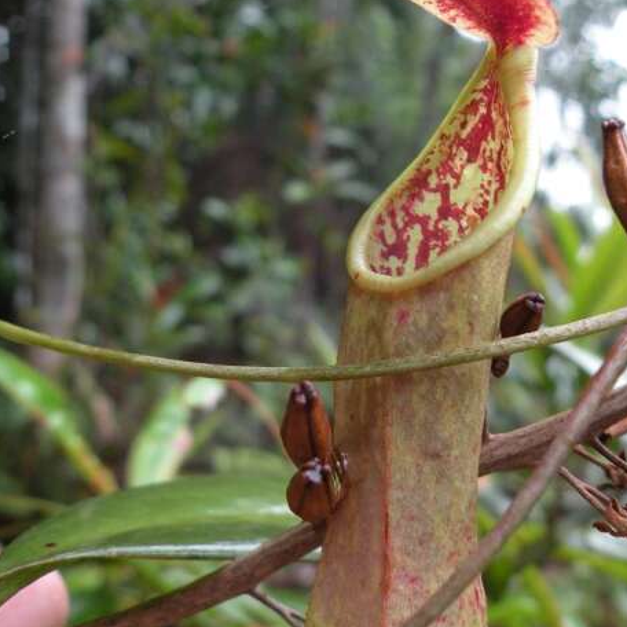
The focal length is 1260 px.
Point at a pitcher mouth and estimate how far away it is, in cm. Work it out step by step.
Position in the image: (455, 182)
Edges: (378, 289), (535, 50)
Size in the image = sqrt((535 - 378)^2 + (289 - 50)^2) = 286 px
Real size: about 5.0 cm
Depth = focal length * real size / size in the image = 1260 * 5.0 / 286 = 22.0 cm
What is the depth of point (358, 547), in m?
0.198
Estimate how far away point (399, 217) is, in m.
0.219
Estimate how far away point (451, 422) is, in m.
0.201
